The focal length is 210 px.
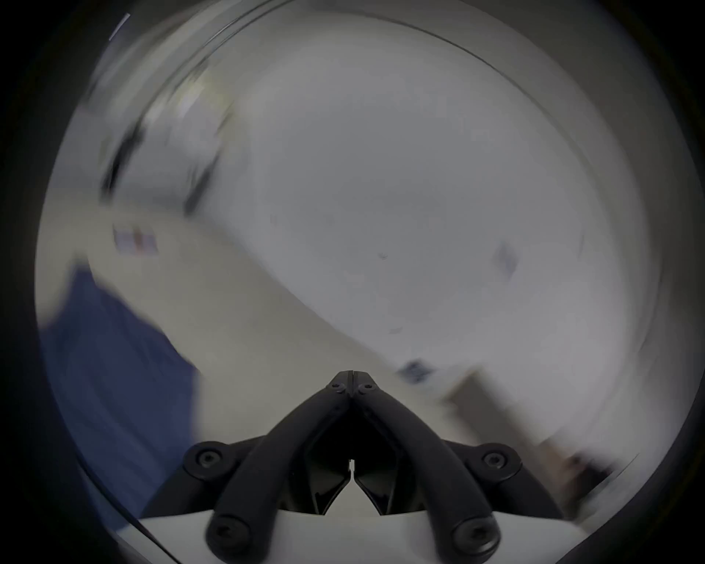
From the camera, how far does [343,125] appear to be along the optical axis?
1039 mm

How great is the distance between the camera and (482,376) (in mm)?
1214

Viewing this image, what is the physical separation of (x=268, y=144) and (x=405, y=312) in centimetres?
134.6

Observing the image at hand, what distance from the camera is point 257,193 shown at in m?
1.094

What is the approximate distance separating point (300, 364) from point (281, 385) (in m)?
0.137

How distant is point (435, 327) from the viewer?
1209mm

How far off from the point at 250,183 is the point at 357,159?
665 mm

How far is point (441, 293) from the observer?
1180mm

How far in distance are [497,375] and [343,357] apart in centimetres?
131.5

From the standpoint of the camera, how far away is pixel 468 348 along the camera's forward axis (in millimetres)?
1236

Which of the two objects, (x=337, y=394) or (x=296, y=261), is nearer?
(x=337, y=394)

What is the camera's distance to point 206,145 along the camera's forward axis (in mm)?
905

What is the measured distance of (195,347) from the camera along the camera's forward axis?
34.0cm

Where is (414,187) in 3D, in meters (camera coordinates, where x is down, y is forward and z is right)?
(-0.549, 1.094, 0.352)

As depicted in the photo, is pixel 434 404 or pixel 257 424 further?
pixel 434 404

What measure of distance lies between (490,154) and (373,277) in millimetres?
1196

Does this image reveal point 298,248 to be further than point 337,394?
Yes

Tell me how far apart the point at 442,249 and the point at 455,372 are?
32.71 inches

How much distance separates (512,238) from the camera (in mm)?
1133

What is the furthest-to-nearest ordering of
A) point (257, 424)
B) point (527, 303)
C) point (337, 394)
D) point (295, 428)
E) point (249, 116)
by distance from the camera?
point (527, 303) > point (249, 116) > point (257, 424) > point (337, 394) > point (295, 428)

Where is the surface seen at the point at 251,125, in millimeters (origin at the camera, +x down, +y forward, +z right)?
(-1065, 1032, -689)

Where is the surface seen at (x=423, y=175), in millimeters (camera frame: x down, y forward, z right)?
(-635, 1082, 418)

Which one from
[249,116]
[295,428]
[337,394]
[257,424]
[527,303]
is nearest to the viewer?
[295,428]
